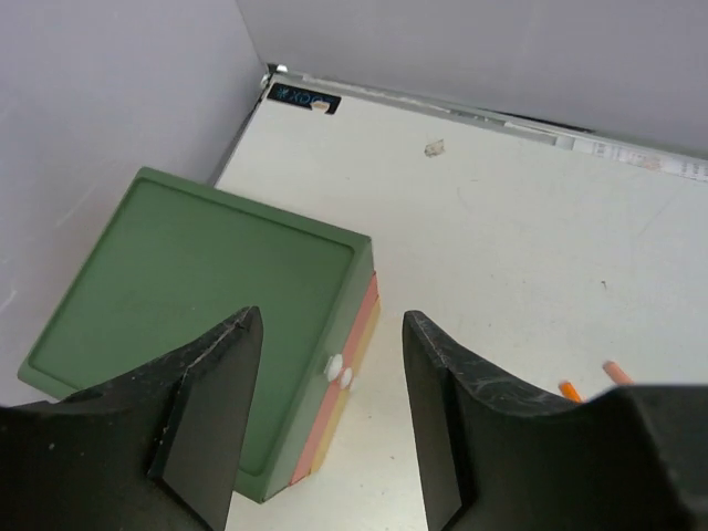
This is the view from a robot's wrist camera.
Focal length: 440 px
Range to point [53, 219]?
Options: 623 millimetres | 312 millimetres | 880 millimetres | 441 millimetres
441 millimetres
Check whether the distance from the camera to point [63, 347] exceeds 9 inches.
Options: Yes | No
Yes
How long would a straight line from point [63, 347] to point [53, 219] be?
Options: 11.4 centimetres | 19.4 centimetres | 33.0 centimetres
19.4 centimetres
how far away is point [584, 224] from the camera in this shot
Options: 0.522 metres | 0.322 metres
0.522 metres
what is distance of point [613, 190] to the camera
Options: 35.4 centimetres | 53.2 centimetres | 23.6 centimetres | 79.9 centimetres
53.2 centimetres
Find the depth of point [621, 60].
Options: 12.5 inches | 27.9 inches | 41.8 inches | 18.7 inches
18.7 inches
